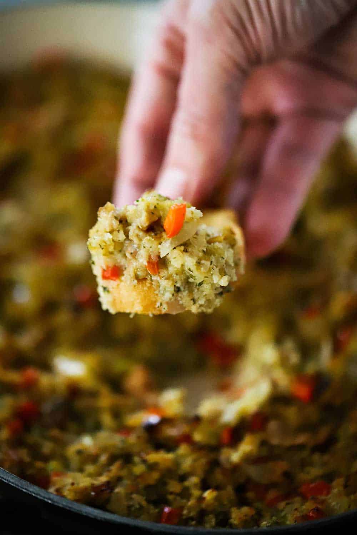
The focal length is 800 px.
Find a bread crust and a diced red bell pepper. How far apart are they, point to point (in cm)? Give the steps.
Bread crust: at (145, 286), depth ≈ 21.1 cm
Diced red bell pepper: at (217, 349), depth ≈ 30.2 cm
Gap across the image ≈ 3.5 cm
Depth gap = 30.2 − 21.1 = 9.1 cm
Distance = √(gap across the image² + depth gap²) = √(3.5² + 9.1²) = 9.7 cm
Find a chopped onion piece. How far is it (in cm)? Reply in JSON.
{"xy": [179, 238], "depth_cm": 20.7}
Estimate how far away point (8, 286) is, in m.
0.308
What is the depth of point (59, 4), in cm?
37.6
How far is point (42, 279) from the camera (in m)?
0.305
